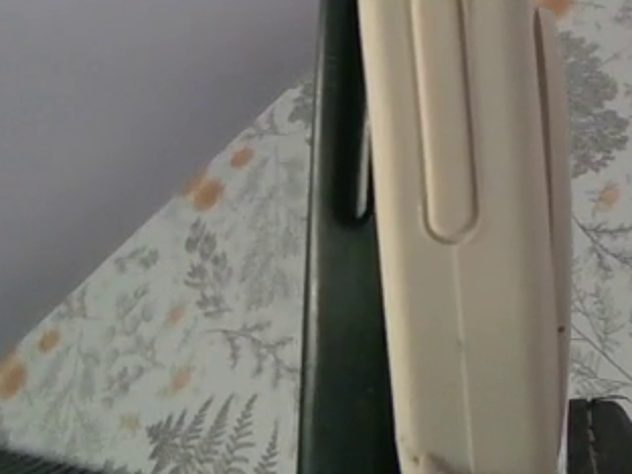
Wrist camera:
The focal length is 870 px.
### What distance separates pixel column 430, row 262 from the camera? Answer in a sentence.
Looking through the camera, pixel column 430, row 262 is about 6.2 centimetres away.

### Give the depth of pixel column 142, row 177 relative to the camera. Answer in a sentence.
Along the camera's viewing axis, pixel column 142, row 177 is 81.2 centimetres out.

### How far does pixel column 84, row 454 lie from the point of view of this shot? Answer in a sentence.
Relative to the camera, pixel column 84, row 454 sits at a depth of 65.4 centimetres.

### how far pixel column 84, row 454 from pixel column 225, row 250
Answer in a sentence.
In the real scene, pixel column 84, row 454 and pixel column 225, row 250 are separated by 16.3 centimetres, point to point.

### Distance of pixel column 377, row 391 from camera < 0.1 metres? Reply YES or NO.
YES

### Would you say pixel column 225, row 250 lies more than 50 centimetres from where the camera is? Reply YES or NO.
YES

